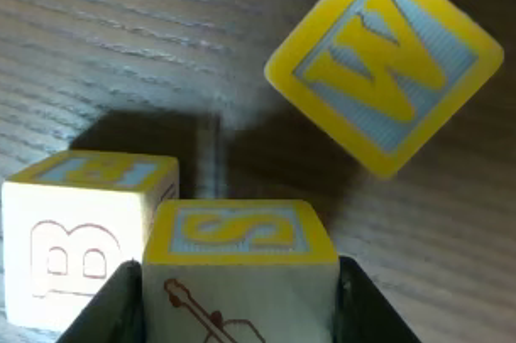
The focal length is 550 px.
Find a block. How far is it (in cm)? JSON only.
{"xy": [388, 58], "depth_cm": 9.3}
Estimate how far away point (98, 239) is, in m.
0.105
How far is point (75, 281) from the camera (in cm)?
10.7
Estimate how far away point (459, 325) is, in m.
0.128
